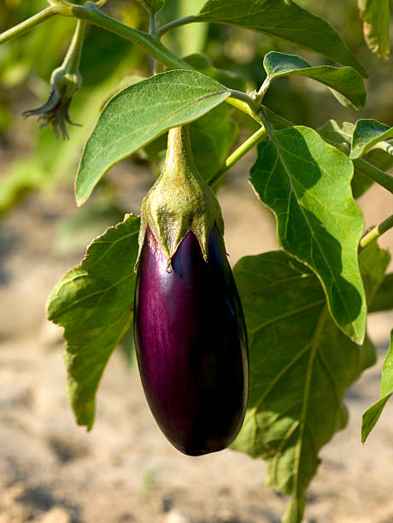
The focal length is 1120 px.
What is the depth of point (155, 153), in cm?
90.4
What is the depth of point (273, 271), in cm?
85.0
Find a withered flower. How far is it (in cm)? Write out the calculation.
Position in the image: (58, 101)
Edge pixels: (56, 138), (67, 67)
Size in pixels = sqrt((67 - 56)**2 + (138 - 67)**2) = 72 px
Actual size ~ 5.0 cm
Depth = focal length * actual size / size in pixels = 1120 * 5.0 / 72 = 77.8 cm
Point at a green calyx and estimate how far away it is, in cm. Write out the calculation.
Position in the image: (180, 201)
Edge pixels: (168, 264), (180, 127)
Size in pixels = sqrt((180 - 168)**2 + (264 - 127)**2) = 138 px
Actual size ~ 8.3 cm
Depth = focal length * actual size / size in pixels = 1120 * 8.3 / 138 = 67.4 cm
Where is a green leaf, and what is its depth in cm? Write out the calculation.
Position in the image: (315, 215)
Edge pixels: (283, 130), (361, 342)
Size in pixels = sqrt((361 - 283)**2 + (342 - 130)**2) = 226 px
Actual size ~ 13.4 cm
Depth = focal length * actual size / size in pixels = 1120 * 13.4 / 226 = 66.4 cm
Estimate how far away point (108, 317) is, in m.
0.79
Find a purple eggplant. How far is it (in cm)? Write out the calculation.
Position in the image: (190, 343)
Edge pixels: (187, 232), (204, 453)
Size in pixels = sqrt((204 - 187)**2 + (453 - 232)**2) = 222 px
Actual size ~ 13.3 cm
Depth = focal length * actual size / size in pixels = 1120 * 13.3 / 222 = 67.1 cm
